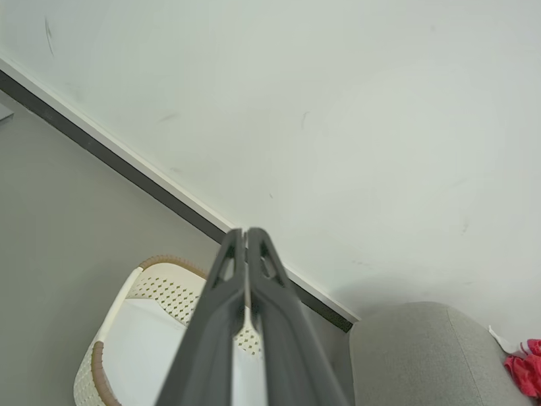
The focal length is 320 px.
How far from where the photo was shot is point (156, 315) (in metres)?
0.522

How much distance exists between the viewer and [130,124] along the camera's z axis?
2.172 feet

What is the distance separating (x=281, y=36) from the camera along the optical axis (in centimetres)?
55.4

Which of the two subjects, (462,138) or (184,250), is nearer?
(462,138)

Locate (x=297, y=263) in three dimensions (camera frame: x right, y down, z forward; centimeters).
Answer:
(6.9, 15.7, 84.2)

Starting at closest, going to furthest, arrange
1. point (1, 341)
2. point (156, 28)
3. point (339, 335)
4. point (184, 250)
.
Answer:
point (1, 341) → point (156, 28) → point (184, 250) → point (339, 335)

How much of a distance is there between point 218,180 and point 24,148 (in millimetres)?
397

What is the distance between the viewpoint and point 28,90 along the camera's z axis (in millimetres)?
621

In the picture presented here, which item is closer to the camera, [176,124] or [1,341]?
[1,341]

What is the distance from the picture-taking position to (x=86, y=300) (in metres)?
0.495

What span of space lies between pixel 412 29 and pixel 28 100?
74.9 cm

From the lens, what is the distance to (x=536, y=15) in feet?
1.689

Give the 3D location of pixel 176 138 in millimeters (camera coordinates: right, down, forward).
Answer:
(-201, -138, 673)

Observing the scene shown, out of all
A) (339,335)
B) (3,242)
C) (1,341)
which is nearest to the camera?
(1,341)

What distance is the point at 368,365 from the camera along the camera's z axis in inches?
26.69

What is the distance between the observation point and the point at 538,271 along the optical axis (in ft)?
2.574

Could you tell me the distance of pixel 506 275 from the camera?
0.802 m

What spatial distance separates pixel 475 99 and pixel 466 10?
147mm

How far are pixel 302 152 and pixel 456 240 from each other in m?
0.412

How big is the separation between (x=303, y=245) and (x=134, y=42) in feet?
1.871

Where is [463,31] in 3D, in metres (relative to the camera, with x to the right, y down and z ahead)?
(0.305, -0.272, 0.535)

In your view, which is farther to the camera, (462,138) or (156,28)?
(462,138)

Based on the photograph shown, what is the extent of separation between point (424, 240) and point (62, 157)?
2.690 ft
